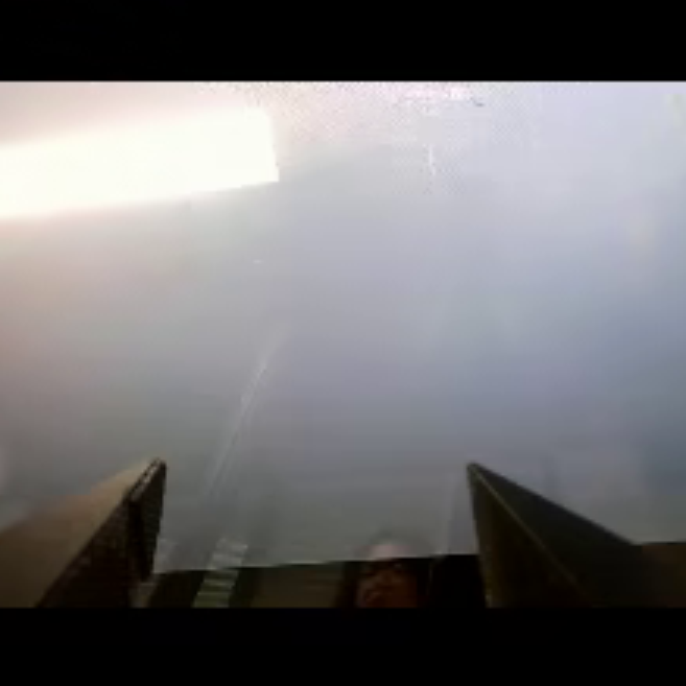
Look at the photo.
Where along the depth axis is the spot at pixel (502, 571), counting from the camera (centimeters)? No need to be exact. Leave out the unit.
15
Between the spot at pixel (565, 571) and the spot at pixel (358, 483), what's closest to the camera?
spot at pixel (565, 571)
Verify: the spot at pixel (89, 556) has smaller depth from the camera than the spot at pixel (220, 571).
Yes
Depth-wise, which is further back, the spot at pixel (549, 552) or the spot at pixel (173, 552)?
spot at pixel (173, 552)
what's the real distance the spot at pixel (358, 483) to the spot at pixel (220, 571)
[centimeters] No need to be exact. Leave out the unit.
10
